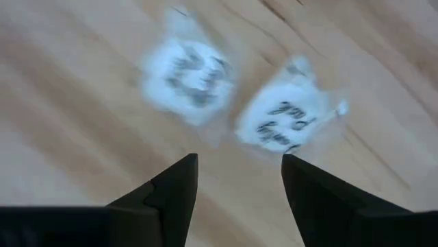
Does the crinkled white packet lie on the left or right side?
right
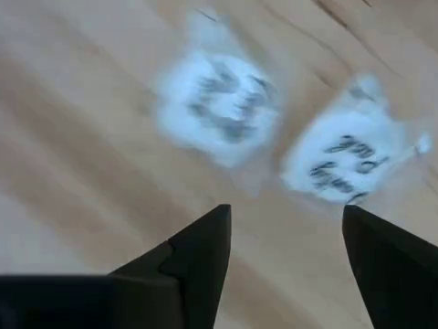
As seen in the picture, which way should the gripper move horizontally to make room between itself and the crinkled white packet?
left
